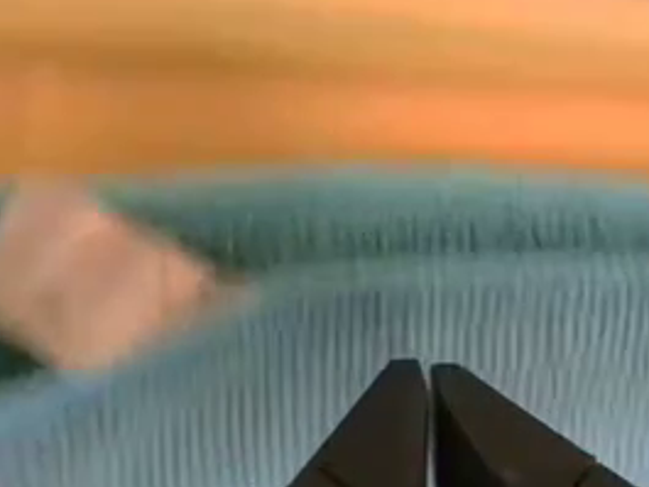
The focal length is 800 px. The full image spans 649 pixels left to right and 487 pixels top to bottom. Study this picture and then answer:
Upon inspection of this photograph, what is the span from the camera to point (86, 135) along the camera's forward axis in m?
0.117

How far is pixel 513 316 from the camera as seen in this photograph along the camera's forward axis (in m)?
0.119

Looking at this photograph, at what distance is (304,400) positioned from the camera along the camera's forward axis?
11.7cm

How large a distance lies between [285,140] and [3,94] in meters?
0.040

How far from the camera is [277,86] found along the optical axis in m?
0.120

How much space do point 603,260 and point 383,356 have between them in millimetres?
37

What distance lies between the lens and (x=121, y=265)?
111 mm

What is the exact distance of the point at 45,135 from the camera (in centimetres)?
11.5

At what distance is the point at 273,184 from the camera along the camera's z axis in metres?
0.116

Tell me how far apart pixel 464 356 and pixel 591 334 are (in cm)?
2.1

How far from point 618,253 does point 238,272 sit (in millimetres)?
59

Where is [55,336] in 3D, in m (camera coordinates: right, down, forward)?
(-0.037, 0.013, 0.111)

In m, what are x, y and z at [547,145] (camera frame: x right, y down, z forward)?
(0.036, -0.016, 0.129)

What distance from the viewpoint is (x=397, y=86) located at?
0.403 ft

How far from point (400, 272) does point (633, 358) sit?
0.137 feet

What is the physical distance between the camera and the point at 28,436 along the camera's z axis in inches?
4.43

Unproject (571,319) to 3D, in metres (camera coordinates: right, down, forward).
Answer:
(0.038, 0.012, 0.121)
